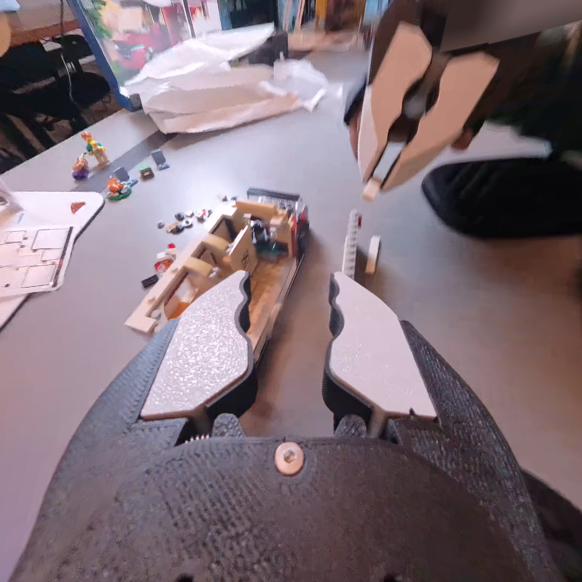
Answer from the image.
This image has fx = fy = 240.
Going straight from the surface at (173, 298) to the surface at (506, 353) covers 246 mm.
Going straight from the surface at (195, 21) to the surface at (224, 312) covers 670 mm.
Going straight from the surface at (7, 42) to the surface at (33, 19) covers 1854 mm.
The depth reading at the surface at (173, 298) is 162 mm.
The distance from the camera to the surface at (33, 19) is 1245 mm.
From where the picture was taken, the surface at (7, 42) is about 232 mm away.
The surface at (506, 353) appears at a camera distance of 185 mm.
